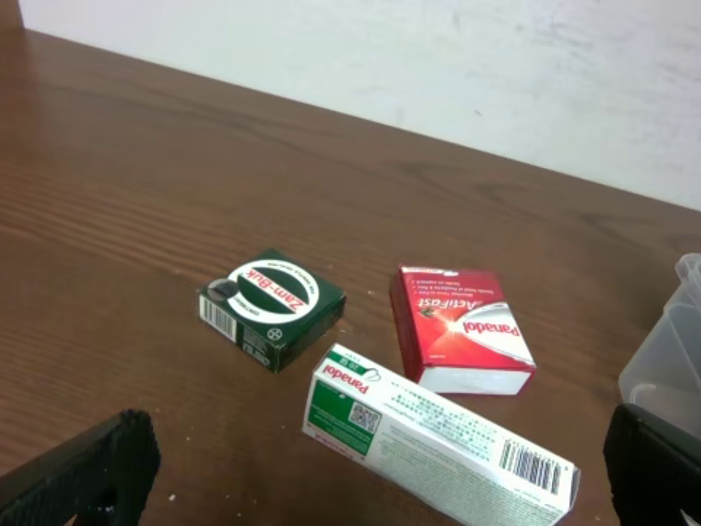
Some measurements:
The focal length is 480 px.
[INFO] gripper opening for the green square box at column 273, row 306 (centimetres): 7
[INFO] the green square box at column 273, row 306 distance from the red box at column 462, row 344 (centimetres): 11
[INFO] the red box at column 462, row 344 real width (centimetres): 8
